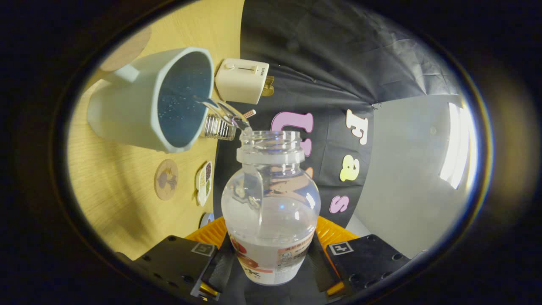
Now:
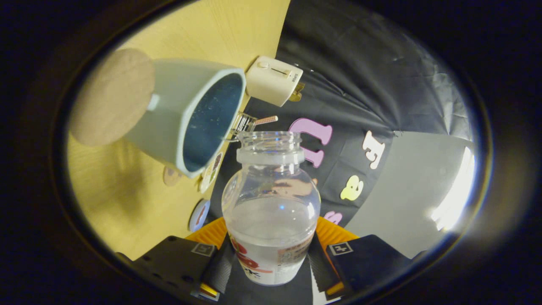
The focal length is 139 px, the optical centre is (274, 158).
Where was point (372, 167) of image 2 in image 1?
[362, 142]
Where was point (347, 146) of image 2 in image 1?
[332, 128]
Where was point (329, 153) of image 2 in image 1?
[316, 139]
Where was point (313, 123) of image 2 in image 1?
[293, 114]
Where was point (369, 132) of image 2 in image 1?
[349, 110]
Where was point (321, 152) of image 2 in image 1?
[308, 140]
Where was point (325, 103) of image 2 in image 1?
[298, 92]
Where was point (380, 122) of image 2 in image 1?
[356, 99]
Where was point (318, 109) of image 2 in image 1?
[293, 100]
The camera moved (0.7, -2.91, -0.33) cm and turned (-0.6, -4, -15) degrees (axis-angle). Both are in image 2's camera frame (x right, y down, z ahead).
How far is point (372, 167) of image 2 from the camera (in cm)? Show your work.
Match in image 1: (362, 142)
Lens distortion: too large to triangulate
Depth ≈ 105.2 cm
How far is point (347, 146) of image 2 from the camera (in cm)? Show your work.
Match in image 1: (332, 128)
Lens distortion: too large to triangulate
Depth ≈ 94.9 cm
